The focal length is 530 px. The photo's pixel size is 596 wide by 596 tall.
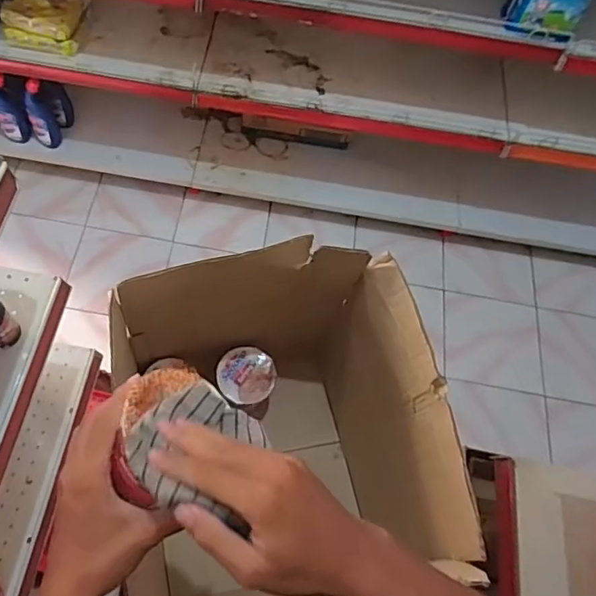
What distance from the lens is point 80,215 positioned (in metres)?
1.690

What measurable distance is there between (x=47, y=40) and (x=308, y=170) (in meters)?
0.887

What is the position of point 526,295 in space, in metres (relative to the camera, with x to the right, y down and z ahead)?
(0.693, -0.007, 1.798)

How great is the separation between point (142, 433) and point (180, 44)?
1414 millimetres

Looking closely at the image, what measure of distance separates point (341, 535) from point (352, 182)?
5.210 ft

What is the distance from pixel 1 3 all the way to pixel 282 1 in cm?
80.1

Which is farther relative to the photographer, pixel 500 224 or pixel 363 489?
pixel 500 224

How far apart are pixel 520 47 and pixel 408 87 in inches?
11.12

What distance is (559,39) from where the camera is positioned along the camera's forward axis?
4.267 ft

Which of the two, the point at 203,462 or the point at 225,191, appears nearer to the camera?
the point at 203,462

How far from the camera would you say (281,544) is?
339 mm

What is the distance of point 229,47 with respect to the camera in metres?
1.525

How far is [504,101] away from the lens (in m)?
1.623

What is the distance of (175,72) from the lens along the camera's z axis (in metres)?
1.401

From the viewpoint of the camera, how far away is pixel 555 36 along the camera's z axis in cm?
129.6

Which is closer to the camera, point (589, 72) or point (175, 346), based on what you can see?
point (175, 346)

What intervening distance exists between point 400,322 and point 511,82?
3.881 ft

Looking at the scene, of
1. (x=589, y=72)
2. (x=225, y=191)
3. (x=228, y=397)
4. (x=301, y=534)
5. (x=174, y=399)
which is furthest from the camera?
(x=225, y=191)

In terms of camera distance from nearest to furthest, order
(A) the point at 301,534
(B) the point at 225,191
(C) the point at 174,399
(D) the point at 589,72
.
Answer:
(A) the point at 301,534 → (C) the point at 174,399 → (D) the point at 589,72 → (B) the point at 225,191

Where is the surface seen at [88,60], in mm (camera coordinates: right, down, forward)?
(-581, -648, 1389)

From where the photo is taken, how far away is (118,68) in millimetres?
1398

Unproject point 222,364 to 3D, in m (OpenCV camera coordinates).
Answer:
(-0.148, 0.122, 0.965)

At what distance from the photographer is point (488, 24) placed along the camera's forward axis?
51.16 inches
